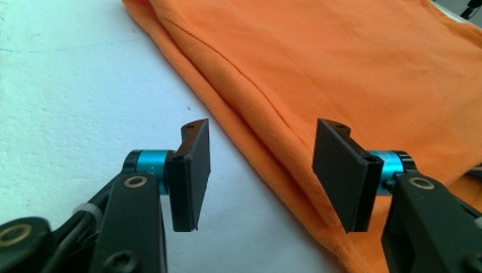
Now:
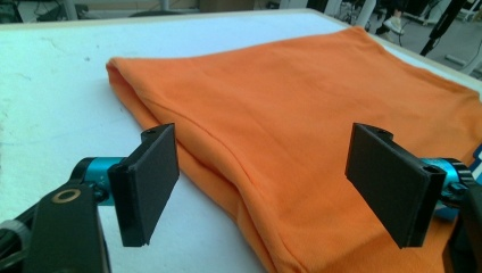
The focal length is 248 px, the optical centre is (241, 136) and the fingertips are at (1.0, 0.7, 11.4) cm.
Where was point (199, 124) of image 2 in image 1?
[227, 58]
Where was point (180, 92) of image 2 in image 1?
[205, 19]
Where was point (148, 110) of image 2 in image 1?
[168, 34]
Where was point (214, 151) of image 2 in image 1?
[243, 91]
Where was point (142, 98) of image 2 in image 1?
[162, 18]
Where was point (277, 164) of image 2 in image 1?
[314, 107]
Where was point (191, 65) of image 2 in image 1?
out of view
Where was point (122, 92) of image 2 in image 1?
[137, 11]
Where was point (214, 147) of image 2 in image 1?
[243, 85]
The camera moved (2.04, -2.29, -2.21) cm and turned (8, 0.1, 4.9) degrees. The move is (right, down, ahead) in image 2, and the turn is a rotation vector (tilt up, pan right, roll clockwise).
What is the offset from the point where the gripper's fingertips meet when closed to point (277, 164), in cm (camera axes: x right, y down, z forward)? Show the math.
Match in image 1: (314, 107)
Lens distortion: small
With the camera's turn undone = (314, 107) rotated by (-8, -0.1, -4.9) degrees = (312, 136)
Disparity in x = 312 − 277 = 35 px
Pixels from centre = 312 − 241 = 71 px
Depth = (focal length × move right − pixels from centre × move ahead) / disparity = (248 × 2.04 − 71 × (-2.21)) / 35 = (505.92 − (-156.91)) / 35 = 662.83 / 35 = 18.9 cm
Right of the camera = (x − centre x) × depth / focal length = (277 − 241) × 18.9 / 248 = 2.7 cm
Down from the camera = (y − centre y) × depth / focal length = (164 − 136) × 18.9 / 248 = 2.1 cm
Offset = (right, down, depth) − fingertips = (2.7, 2.1, 18.9) − (1.0, 0.7, 11.4) = (1.7, 1.4, 7.5) cm
Would closing now pinch that exact spot? no
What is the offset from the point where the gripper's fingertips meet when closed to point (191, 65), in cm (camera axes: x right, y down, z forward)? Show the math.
Match in image 1: out of view, so can't triangulate
Depth ≈ 27.7 cm
Right of the camera = (x − centre x) × depth / focal length = (191 − 241) × 27.7 / 248 = -5.6 cm
Down from the camera = (y − centre y) × depth / focal length = (65 − 136) × 27.7 / 248 = -7.9 cm
Offset = (right, down, depth) − fingertips = (-5.6, -7.9, 27.7) − (1.0, 0.7, 11.4) = (-6.6, -8.6, 16.3) cm
Would closing now pinch that exact spot? no
